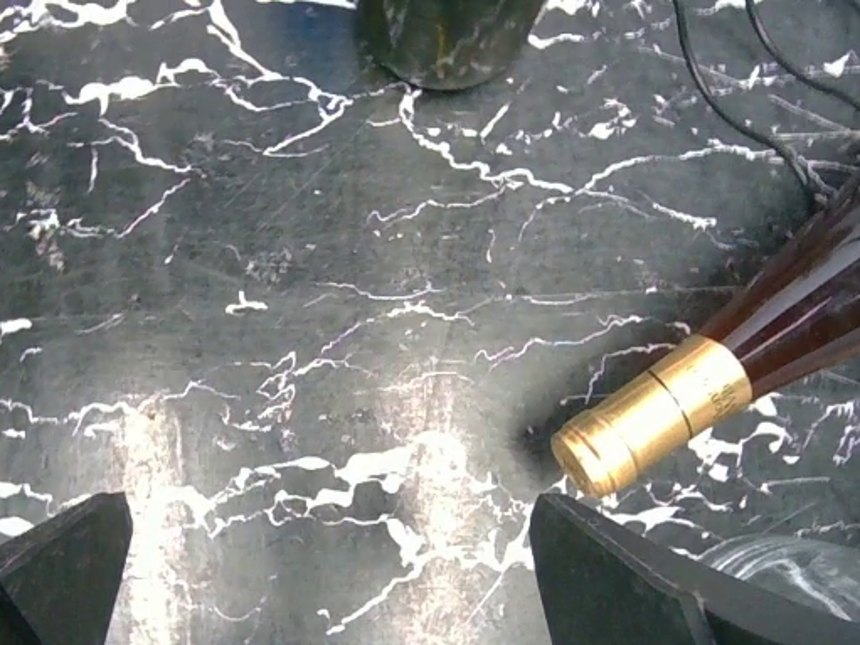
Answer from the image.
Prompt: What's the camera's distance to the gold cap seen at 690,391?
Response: 24.1 centimetres.

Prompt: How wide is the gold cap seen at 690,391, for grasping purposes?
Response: 2.6 centimetres.

